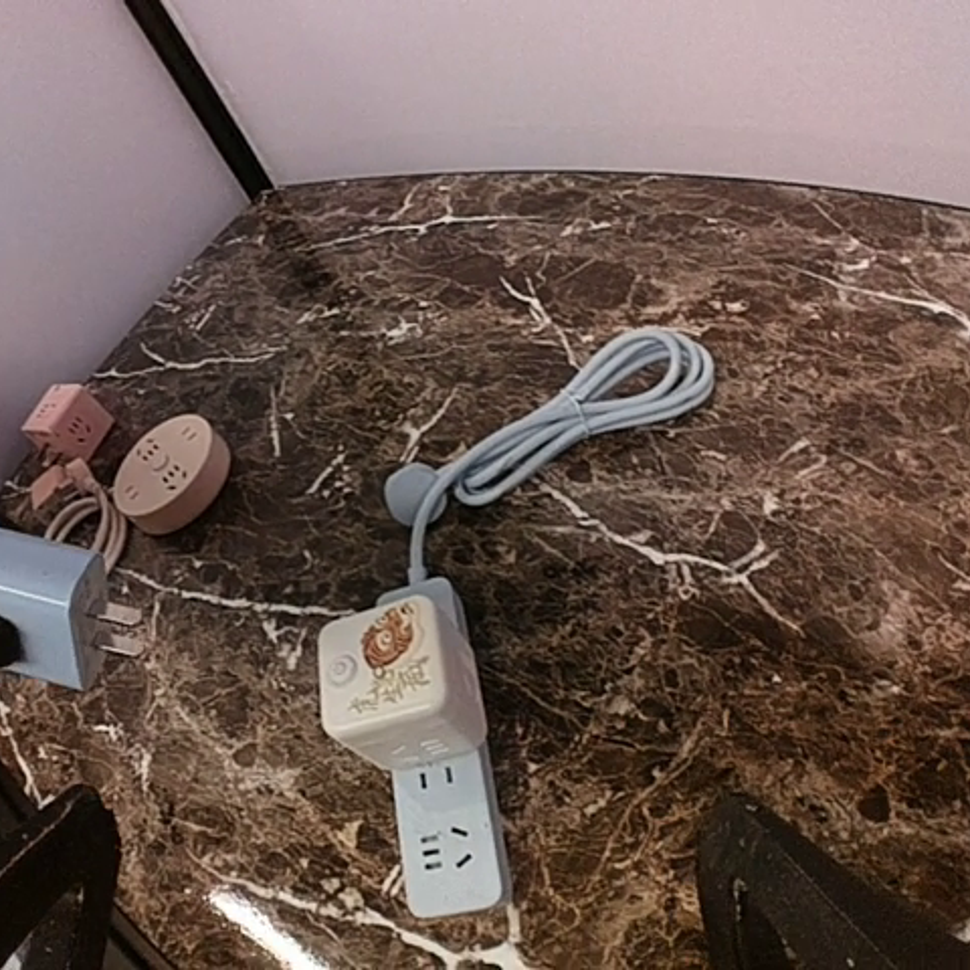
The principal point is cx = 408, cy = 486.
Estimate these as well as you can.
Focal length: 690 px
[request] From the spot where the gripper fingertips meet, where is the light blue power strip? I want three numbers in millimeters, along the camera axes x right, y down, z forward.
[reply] (16, 104, 188)
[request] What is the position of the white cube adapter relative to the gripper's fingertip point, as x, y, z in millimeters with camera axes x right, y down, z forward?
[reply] (-3, 26, 177)
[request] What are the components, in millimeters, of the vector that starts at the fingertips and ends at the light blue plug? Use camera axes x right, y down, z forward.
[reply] (-102, -21, 71)
